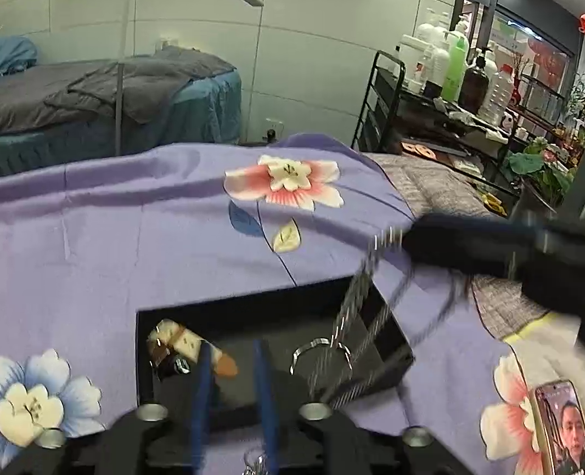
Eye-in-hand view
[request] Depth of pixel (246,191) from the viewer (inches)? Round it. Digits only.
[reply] 17
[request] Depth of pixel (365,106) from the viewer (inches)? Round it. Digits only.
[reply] 46
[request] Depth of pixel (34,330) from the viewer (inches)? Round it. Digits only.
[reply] 9
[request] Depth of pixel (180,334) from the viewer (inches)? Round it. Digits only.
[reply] 8
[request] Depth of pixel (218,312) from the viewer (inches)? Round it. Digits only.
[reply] 10
